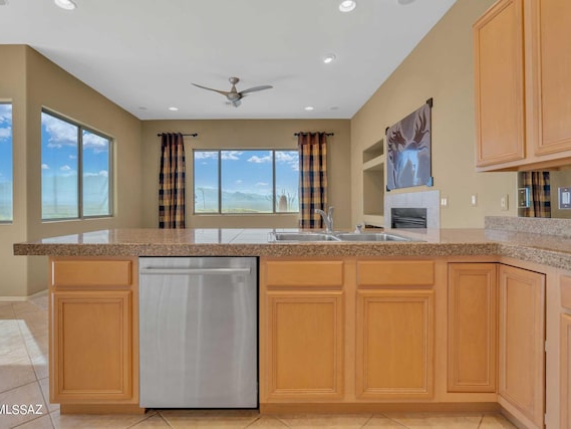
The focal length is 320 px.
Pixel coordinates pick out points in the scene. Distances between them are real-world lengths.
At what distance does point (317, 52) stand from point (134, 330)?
346 cm

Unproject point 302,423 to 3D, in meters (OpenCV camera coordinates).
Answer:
(0.08, 1.02, 1.55)

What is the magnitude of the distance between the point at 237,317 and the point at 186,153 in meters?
5.56

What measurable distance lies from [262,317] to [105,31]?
132 inches

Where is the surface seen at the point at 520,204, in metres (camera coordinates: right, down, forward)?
(1.53, -0.07, 2.12)

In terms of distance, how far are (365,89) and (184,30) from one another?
9.25ft

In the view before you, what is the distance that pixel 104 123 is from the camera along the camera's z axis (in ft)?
16.8

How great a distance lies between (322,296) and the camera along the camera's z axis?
1529 mm

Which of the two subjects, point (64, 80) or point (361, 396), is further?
point (64, 80)

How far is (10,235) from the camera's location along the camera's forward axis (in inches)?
137

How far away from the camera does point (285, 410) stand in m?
1.61

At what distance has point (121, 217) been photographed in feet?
18.8

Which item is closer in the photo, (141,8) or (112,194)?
(141,8)

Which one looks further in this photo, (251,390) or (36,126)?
(36,126)

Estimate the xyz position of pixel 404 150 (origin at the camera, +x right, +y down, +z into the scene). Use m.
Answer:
(1.43, -0.77, 3.87)

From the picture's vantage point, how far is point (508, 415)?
1573 millimetres

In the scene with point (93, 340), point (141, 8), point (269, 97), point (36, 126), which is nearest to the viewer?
point (93, 340)

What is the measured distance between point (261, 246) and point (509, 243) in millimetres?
1125

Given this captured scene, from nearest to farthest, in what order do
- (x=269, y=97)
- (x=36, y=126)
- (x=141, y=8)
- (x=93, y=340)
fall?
1. (x=93, y=340)
2. (x=141, y=8)
3. (x=36, y=126)
4. (x=269, y=97)

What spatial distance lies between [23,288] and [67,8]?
9.69ft

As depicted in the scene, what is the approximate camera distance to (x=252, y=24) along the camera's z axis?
3138mm

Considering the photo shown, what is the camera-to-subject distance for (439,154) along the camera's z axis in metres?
3.14

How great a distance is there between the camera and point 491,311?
5.03 ft
